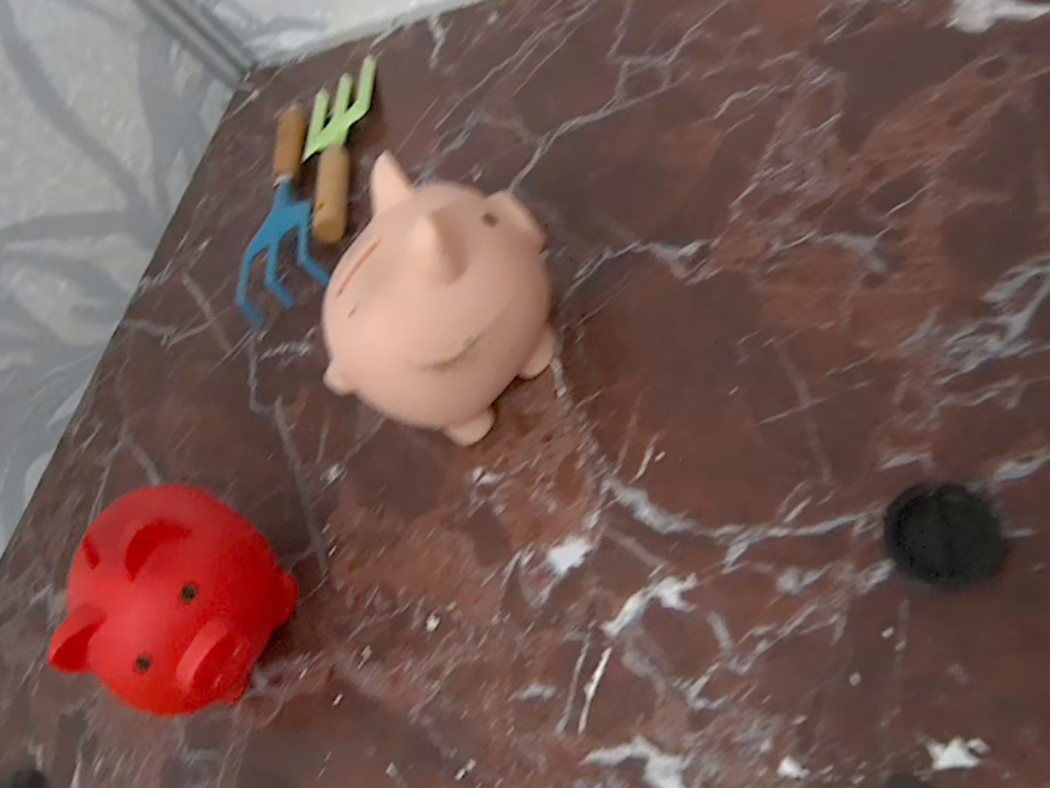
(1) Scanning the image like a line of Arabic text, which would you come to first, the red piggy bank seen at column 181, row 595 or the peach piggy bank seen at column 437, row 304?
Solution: the peach piggy bank
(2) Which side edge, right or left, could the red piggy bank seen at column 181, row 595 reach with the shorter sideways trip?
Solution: left
